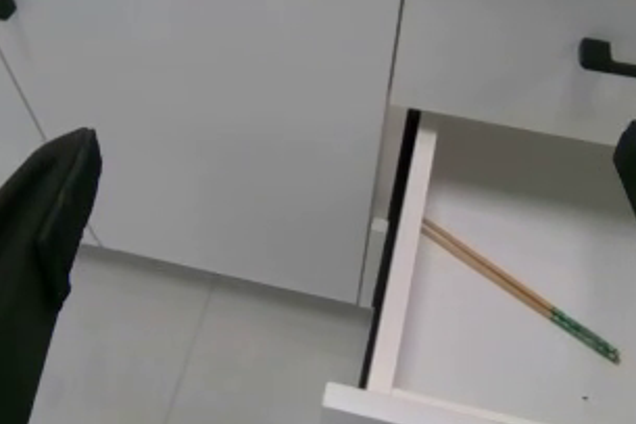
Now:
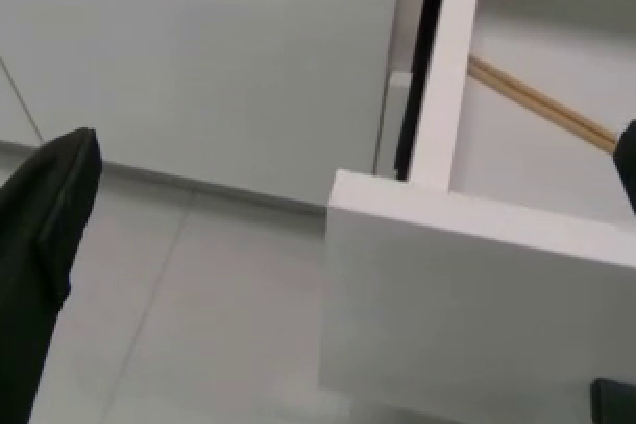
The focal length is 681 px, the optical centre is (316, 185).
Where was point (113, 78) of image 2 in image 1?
[160, 213]
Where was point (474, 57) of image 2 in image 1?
[431, 223]
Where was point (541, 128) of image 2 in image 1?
[476, 282]
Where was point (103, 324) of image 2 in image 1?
[147, 386]
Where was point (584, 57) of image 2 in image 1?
[511, 221]
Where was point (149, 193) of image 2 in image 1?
[179, 272]
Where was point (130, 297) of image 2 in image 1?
[168, 363]
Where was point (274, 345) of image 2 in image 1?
[283, 402]
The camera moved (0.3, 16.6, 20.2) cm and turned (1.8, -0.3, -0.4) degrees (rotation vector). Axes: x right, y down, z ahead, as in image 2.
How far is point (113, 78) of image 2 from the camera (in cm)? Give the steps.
Match in image 1: (160, 213)
Lens distortion: small
Corrected for the turn = (160, 213) rotated by (-1.8, 0.3, 0.4) degrees = (163, 233)
Shift in y = 233 - 78 = 155 px
Pixels from centre = 233 - 185 = 48 px
Depth = (focal length * move down - pixels from centre * move ahead) / shift = (681 * 16.6 - 48 * 20.2) / 155 = (11304.6 - 969.6) / 155 = 10335 / 155 = 66.7 cm
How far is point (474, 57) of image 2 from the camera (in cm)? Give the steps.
Match in image 1: (431, 223)
Lens distortion: small
Corrected for the turn = (431, 223) rotated by (-1.8, 0.3, 0.4) degrees = (435, 245)
Shift in y = 245 - 57 = 188 px
Pixels from centre = 245 - 185 = 60 px
Depth = (focal length * move down - pixels from centre * move ahead) / shift = (681 * 16.6 - 60 * 20.2) / 188 = (11304.6 - 1212) / 188 = 10092.6 / 188 = 53.7 cm
